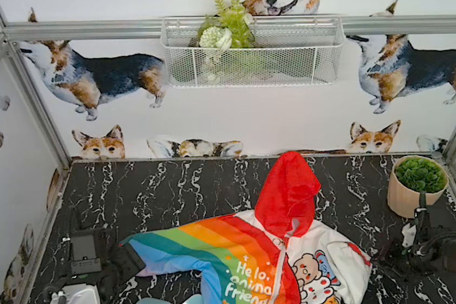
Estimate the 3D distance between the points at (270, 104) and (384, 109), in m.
0.327
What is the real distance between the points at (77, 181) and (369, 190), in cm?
85.6
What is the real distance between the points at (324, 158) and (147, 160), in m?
0.543
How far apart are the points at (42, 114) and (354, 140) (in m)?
0.898
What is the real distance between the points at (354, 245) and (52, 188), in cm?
87.9
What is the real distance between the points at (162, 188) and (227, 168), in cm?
20.1
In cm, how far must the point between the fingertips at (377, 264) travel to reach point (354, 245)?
6.8
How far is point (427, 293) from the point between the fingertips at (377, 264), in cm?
12.9
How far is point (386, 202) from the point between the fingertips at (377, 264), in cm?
20.9
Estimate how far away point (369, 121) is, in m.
1.193
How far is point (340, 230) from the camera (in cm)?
106.4
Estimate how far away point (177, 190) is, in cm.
116.1
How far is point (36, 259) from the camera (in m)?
1.077
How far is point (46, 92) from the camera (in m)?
1.085
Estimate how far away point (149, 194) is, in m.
1.154
